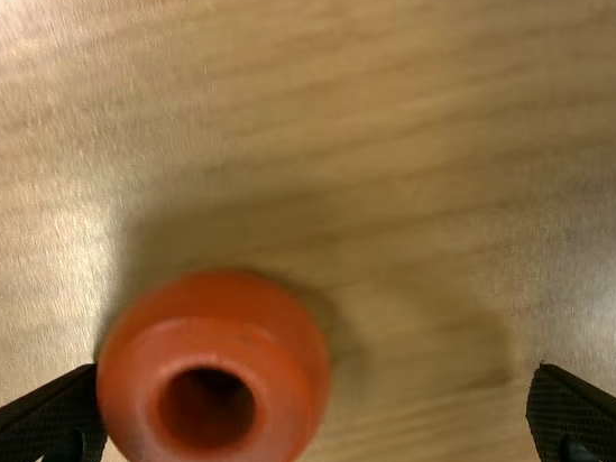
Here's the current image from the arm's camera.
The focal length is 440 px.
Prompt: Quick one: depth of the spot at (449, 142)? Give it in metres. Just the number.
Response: 0.085

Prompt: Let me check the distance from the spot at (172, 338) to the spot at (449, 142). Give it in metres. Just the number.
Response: 0.063

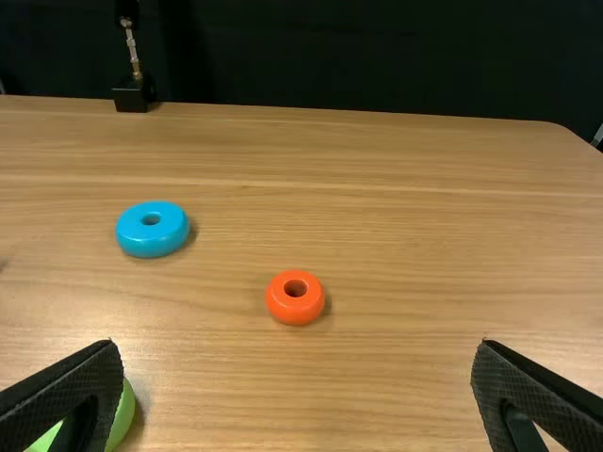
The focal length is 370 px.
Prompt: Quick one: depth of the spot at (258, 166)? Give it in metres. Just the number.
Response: 0.443

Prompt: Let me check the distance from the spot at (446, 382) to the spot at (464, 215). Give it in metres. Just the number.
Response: 0.205

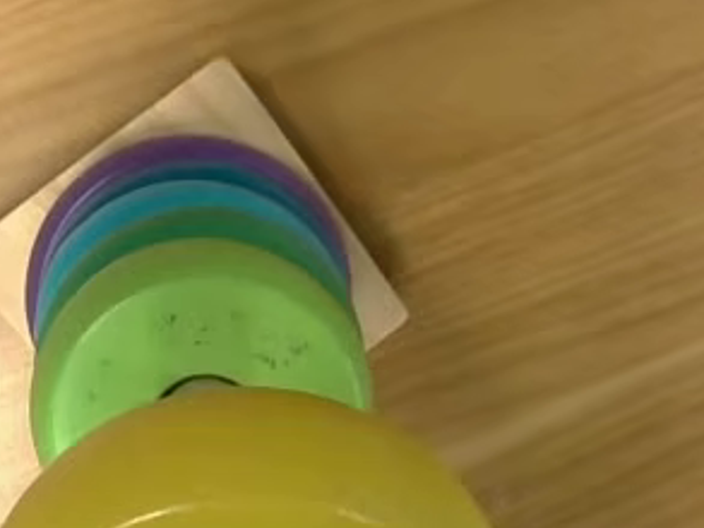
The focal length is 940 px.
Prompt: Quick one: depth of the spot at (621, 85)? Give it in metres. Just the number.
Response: 0.271

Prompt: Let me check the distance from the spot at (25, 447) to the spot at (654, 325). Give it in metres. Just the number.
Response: 0.185

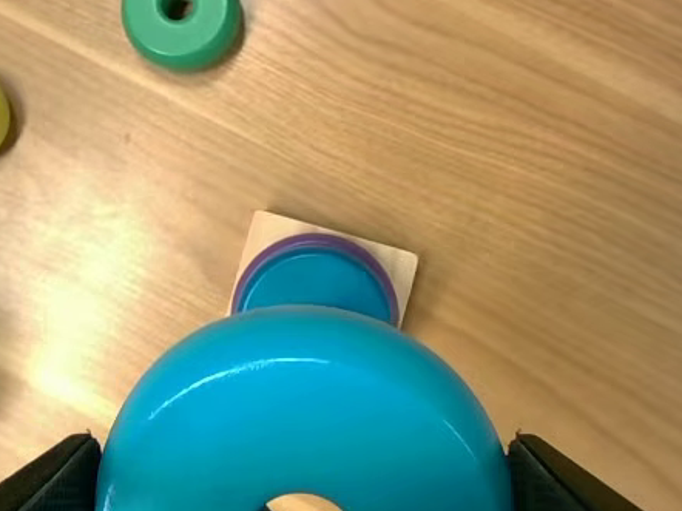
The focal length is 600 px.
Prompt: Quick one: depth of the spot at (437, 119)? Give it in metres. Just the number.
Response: 0.310

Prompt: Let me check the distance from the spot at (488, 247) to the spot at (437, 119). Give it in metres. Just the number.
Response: 0.071

